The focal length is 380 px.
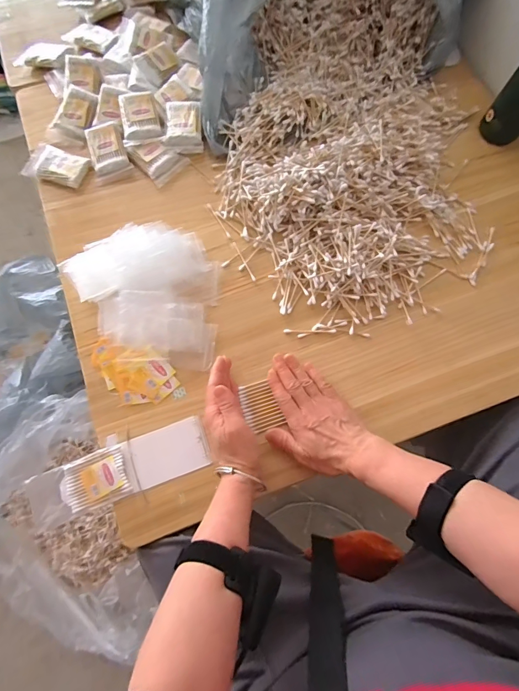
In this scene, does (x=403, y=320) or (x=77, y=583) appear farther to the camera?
(x=77, y=583)

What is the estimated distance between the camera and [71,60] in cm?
60.8

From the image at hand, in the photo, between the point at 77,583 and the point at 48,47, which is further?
the point at 77,583

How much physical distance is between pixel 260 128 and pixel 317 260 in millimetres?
234

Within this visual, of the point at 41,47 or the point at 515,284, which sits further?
the point at 41,47

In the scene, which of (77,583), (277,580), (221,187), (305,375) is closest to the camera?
(277,580)

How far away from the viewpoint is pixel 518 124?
54.8 cm

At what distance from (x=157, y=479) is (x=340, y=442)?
22.9 centimetres

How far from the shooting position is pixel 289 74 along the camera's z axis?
60.9cm

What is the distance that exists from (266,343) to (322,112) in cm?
38.2

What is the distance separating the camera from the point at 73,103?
59.3 cm

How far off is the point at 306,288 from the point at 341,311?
0.188 ft

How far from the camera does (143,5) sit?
669 mm

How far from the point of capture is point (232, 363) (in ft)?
1.629

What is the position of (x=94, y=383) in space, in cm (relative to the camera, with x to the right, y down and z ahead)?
(-21.6, 4.9, 49.1)

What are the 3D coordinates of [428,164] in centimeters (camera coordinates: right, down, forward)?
(24.8, -26.7, 55.9)

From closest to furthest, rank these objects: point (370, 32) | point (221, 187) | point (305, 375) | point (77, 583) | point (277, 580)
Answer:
point (277, 580), point (305, 375), point (221, 187), point (370, 32), point (77, 583)

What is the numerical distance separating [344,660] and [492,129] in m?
0.696

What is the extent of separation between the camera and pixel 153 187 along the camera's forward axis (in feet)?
1.904

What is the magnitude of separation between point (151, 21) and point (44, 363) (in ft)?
2.263

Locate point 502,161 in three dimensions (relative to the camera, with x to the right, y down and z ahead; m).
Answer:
(0.342, -0.259, 0.537)

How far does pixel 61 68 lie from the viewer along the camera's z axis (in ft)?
2.050

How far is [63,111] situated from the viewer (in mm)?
591
